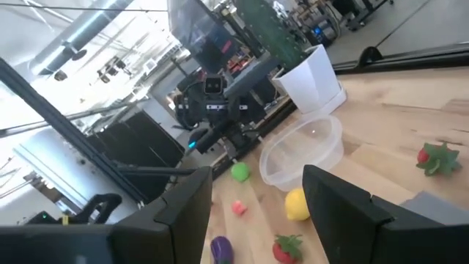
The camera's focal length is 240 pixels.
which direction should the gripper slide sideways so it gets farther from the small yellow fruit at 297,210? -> Left.
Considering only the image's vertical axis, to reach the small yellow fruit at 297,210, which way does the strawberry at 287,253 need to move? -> Up.
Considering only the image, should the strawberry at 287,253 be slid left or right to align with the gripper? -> Left.
